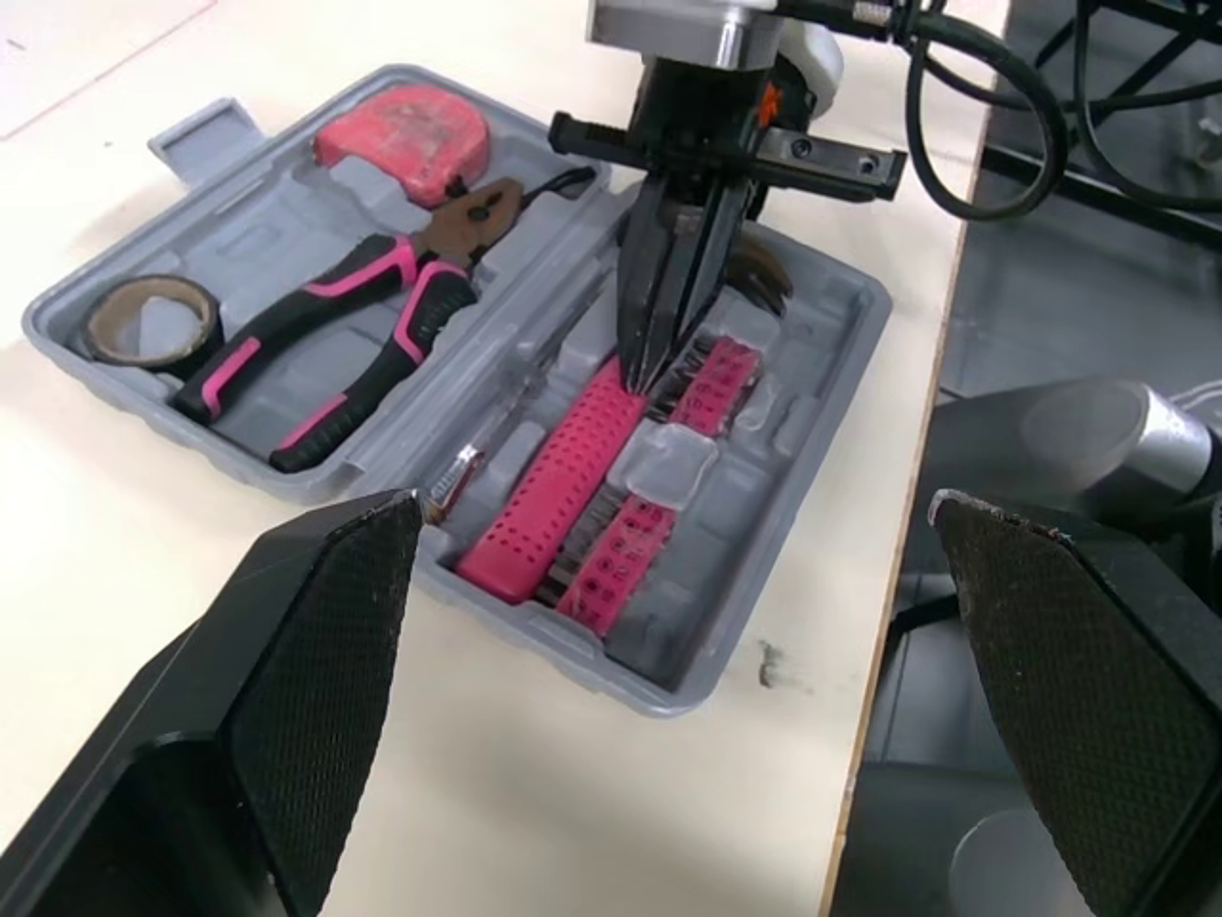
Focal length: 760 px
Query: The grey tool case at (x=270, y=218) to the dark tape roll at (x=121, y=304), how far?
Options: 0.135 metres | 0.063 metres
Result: 0.063 metres
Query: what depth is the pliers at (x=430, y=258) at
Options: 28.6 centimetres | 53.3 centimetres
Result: 28.6 centimetres
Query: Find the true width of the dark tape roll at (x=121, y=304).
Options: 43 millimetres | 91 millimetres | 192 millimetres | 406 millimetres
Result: 43 millimetres
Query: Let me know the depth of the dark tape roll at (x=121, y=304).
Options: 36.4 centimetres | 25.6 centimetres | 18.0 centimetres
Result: 25.6 centimetres
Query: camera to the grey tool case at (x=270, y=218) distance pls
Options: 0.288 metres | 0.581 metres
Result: 0.288 metres
